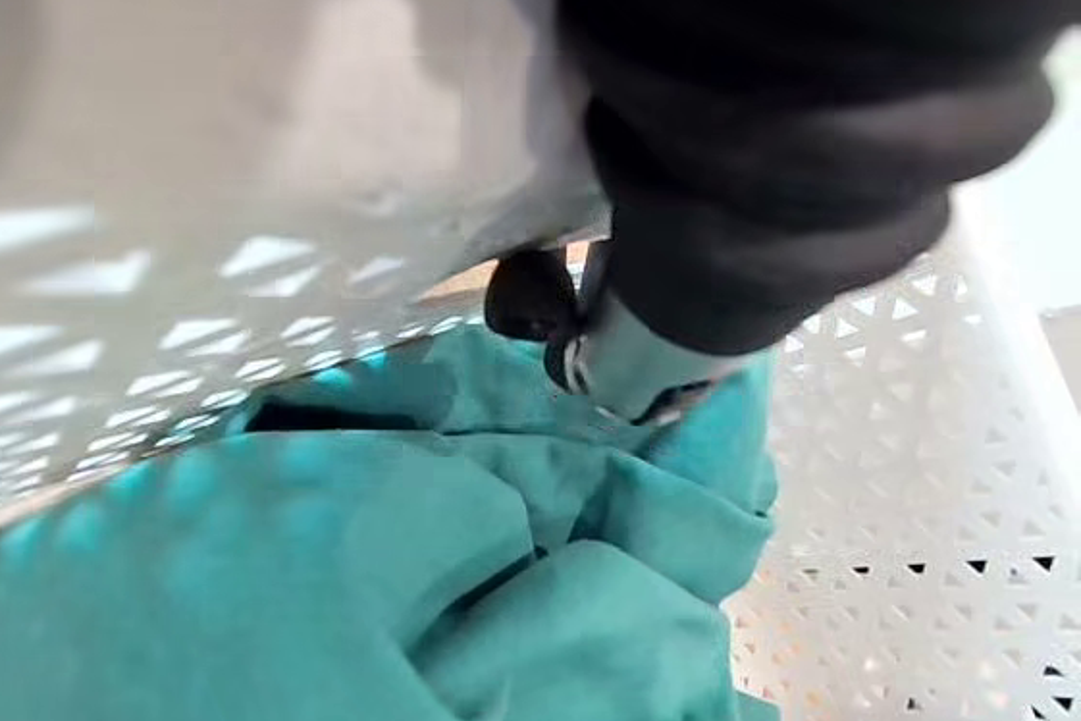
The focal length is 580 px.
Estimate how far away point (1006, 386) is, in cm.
14.0
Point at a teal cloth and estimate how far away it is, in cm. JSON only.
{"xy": [582, 619], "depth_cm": 12.5}
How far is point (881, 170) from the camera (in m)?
0.053
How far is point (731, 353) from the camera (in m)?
0.083
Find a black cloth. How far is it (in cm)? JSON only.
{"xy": [817, 2], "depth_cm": 4.3}
